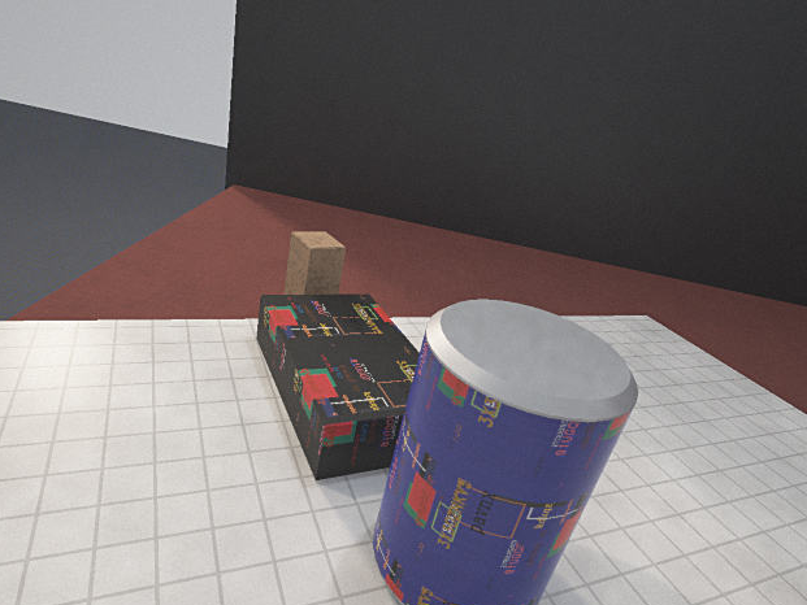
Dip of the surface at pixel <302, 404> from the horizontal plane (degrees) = 90
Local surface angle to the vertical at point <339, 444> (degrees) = 0
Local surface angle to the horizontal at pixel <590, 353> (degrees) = 0
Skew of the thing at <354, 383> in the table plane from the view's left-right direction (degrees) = 64
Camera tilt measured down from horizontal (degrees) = 24
